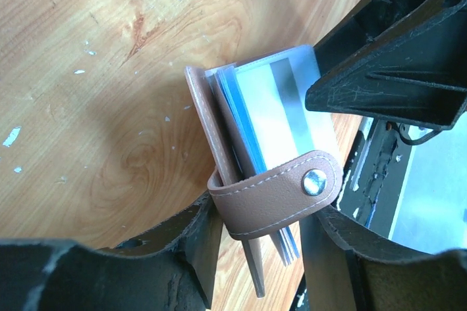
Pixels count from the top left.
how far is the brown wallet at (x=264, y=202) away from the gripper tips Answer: 51 mm
